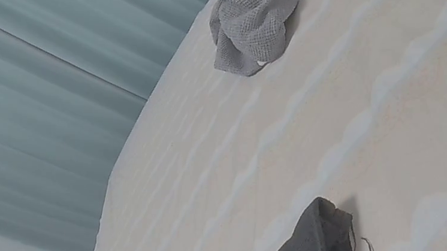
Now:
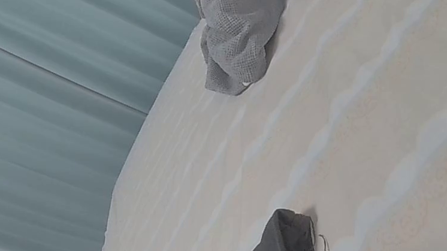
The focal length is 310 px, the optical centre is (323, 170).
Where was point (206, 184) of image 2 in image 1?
[212, 172]
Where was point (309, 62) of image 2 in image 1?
[340, 38]
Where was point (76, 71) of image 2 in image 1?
[75, 53]
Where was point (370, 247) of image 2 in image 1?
out of view
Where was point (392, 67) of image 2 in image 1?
out of view
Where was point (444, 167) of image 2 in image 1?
out of view
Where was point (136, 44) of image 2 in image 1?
[138, 27]
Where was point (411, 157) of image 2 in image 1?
out of view
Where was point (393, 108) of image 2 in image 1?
out of view
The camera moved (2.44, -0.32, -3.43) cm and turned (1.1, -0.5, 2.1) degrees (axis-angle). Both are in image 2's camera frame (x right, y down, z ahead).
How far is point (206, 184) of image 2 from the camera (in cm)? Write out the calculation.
Same point in image 1: (212, 172)
Lens distortion: too large to triangulate
Depth by eye ≈ 36.0 cm
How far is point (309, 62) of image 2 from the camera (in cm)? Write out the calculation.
Same point in image 1: (340, 38)
Lens distortion: too large to triangulate
Depth by eye ≈ 27.0 cm
